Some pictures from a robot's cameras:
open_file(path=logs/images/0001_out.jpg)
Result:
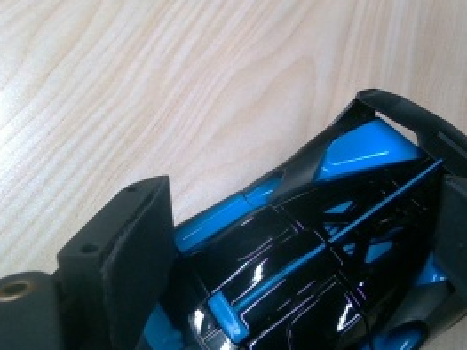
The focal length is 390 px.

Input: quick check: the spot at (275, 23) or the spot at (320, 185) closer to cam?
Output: The spot at (320, 185)
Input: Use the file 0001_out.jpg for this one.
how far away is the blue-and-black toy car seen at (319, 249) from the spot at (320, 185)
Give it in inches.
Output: ~0.7 in
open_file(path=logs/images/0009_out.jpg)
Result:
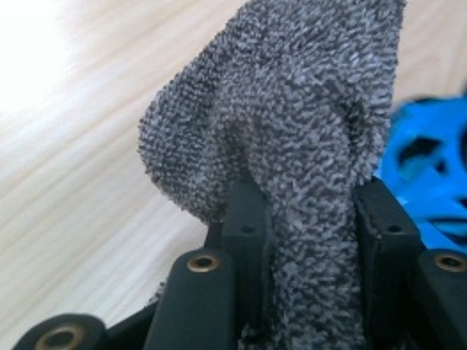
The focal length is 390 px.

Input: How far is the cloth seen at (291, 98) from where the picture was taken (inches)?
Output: ~3.4 in
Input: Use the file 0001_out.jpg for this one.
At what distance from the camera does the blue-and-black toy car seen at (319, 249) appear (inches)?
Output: ~3.7 in
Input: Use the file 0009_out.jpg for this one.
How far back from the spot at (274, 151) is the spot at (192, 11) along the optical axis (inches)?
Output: ~7.2 in
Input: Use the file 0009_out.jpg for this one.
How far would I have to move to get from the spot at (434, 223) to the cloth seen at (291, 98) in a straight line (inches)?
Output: ~2.2 in
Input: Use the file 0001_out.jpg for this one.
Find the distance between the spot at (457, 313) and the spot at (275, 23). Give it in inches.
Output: ~6.5 in
